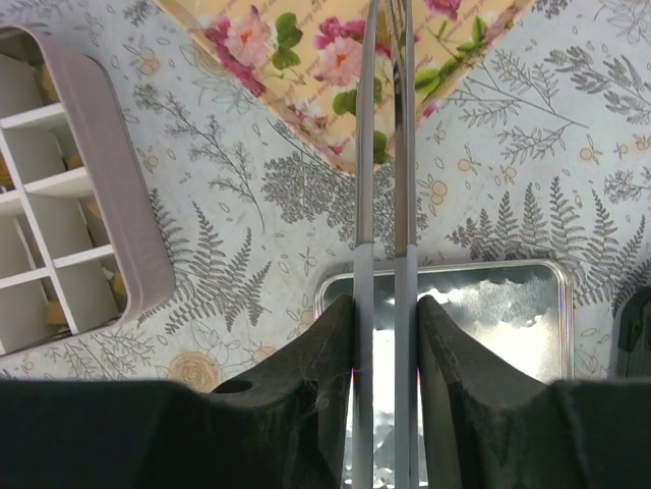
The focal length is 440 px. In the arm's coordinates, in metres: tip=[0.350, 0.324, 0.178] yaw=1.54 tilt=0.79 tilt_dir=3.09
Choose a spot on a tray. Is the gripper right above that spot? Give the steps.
Tray: at (501, 324)
Where the gripper would land: (385, 303)
Offset right in the picture ≈ 0.088 m
Offset up in the picture ≈ -0.052 m
Picture right, in the arm's axes = (cos(yaw), sin(yaw)) = (cos(1.54), sin(1.54)) = (0.031, 1.000)
Picture up, in the arm's axes = (-sin(yaw), cos(yaw)) = (-1.000, 0.031)
Move = offset right · picture right + offset up · picture up = 0.088 · (0.031, 1.000) + (-0.052) · (-1.000, 0.031) = (0.055, 0.086) m
Target = tip + move = (0.350, 0.324) + (0.055, 0.086) = (0.405, 0.410) m
Distance to move = √(0.055² + 0.086²) = 0.102 m
Lined up (within 0.02 m)? 0.102 ≥ 0.02, so no
